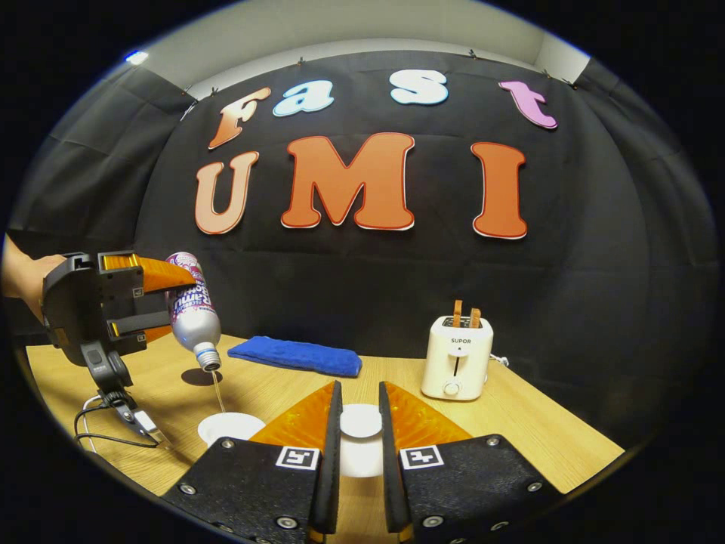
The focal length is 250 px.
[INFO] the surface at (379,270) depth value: 626 millimeters
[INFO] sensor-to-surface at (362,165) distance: 607 millimeters
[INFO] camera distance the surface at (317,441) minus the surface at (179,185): -690 millimeters
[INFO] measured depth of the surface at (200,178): 738 millimeters
